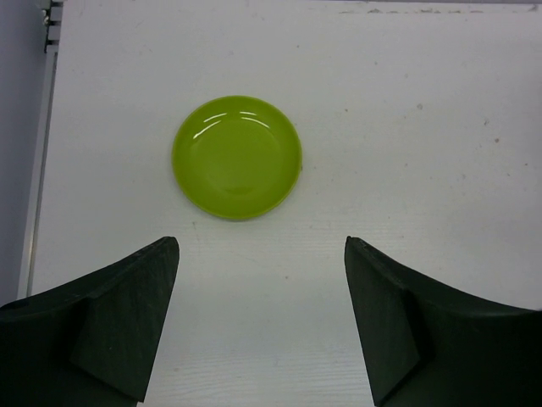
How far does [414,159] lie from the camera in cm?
40.8

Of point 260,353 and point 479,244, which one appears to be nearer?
point 260,353

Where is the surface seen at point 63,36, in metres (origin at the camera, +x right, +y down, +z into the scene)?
(-0.268, -0.218, 0.417)

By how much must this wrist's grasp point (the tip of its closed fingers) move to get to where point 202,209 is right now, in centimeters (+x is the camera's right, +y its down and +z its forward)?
(-7.3, -1.5, 22.1)

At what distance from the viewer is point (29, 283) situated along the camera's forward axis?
14.31 inches

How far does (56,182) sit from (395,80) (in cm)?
43.7

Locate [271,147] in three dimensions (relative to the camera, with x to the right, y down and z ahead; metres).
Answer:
(-0.002, -0.072, 0.393)

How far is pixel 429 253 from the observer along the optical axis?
15.24 inches

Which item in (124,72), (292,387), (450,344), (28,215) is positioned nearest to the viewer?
(450,344)

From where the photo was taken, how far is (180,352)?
356 millimetres

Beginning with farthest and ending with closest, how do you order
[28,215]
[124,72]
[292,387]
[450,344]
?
[124,72] → [28,215] → [292,387] → [450,344]

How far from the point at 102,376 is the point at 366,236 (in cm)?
34.0

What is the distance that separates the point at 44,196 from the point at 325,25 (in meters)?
0.411

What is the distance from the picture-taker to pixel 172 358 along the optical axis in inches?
13.94

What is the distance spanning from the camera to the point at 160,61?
1.366ft

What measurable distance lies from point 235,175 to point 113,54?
0.737ft

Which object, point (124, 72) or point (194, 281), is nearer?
point (194, 281)

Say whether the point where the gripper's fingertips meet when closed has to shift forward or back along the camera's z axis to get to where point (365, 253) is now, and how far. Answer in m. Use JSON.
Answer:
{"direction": "back", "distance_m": 0.029}

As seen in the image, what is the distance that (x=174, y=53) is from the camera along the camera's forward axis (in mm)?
419

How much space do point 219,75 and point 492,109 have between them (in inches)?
14.01

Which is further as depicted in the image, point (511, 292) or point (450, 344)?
point (511, 292)

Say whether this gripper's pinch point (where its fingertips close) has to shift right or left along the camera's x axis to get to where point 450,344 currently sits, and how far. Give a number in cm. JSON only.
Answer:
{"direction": "right", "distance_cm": 4.0}

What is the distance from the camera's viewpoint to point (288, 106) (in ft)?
1.356

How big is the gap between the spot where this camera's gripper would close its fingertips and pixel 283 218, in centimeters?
23.8

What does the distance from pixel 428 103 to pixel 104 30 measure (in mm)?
429

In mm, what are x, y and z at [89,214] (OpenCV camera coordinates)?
(-211, 8, 377)

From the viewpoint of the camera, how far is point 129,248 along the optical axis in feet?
1.222
